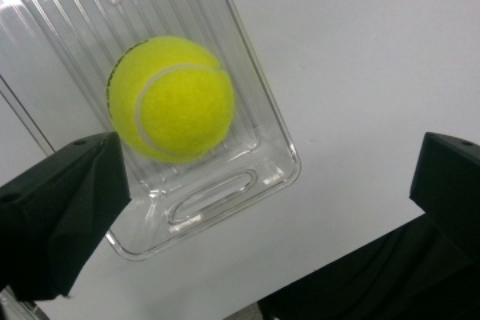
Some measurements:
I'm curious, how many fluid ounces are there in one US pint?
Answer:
There are 16 US fluid ounces in one US pint.
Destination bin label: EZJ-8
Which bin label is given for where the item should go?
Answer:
Bin EZJ-8
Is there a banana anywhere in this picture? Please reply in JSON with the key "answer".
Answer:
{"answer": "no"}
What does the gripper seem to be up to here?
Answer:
It seems to be picking up a tennis ball from a clear plastic tray or placing it there.
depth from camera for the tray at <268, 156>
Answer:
Looks like 21.9 centimeters.
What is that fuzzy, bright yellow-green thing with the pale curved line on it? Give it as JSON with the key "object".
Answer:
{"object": "tennis ball"}
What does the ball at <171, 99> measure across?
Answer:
Roughly 5.9 centimeters.
